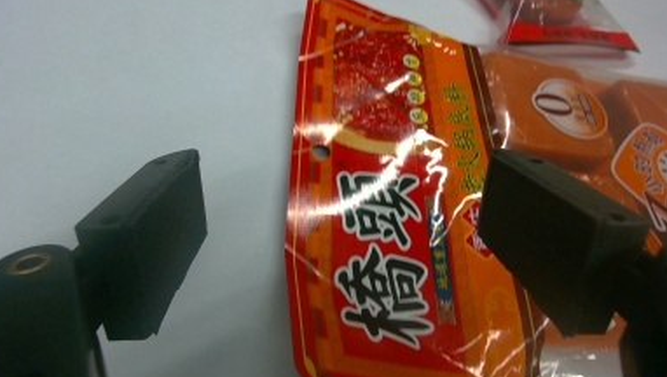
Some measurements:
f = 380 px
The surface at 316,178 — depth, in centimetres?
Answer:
14.7 centimetres
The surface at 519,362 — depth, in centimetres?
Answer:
12.4 centimetres
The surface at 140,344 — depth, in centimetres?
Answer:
11.1 centimetres
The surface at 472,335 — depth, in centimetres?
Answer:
12.5 centimetres
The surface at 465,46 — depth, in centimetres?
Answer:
19.5 centimetres
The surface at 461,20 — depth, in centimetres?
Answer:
23.3 centimetres
